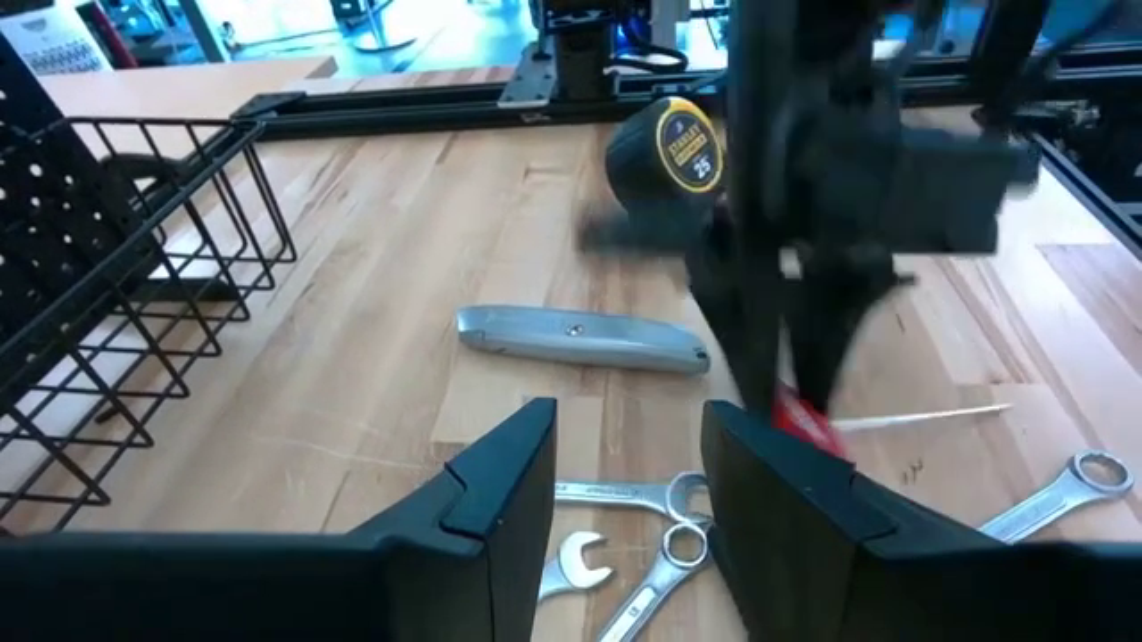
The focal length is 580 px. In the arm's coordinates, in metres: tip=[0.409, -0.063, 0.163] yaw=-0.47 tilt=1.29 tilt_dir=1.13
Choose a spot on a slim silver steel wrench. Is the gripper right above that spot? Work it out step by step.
Slim silver steel wrench: at (664, 498)
Going straight down, the gripper lands: below the picture
Gap right in the picture ≈ 0.017 m
Gap up in the picture ≈ 0.084 m
Picture right, in the arm's axes = (cos(yaw), sin(yaw)) = (cos(-0.47), sin(-0.47)) = (0.892, -0.453)
Picture up, in the arm's axes = (-sin(yaw), cos(yaw)) = (0.453, 0.892)
Move = gap right × picture right + gap up × picture up = 0.017 × (0.892, -0.453) + 0.084 × (0.453, 0.892) = (0.053, 0.067) m
Target = tip + move = (0.409, -0.063) + (0.053, 0.067) = (0.462, 0.004) m
Distance to move = √(0.053² + 0.067²) = 0.085 m
Lined up (within 0.02 m)? 0.085 ≥ 0.02, so no
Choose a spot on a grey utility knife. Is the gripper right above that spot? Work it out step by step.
Grey utility knife: at (541, 332)
Going straight down, the gripper lands: below the picture
Gap right in the picture ≈ -0.040 m
Gap up in the picture ≈ 0.182 m
Picture right, in the arm's axes = (cos(yaw), sin(yaw)) = (cos(-0.47), sin(-0.47)) = (0.892, -0.453)
Picture up, in the arm's axes = (-sin(yaw), cos(yaw)) = (0.453, 0.892)
Move = gap right × picture right + gap up × picture up = -0.040 × (0.892, -0.453) + 0.182 × (0.453, 0.892) = (0.047, 0.180) m
Target = tip + move = (0.409, -0.063) + (0.047, 0.180) = (0.456, 0.117) m
Distance to move = √(0.047² + 0.180²) = 0.186 m
Lined up (within 0.02 m)? 0.186 ≥ 0.02, so no
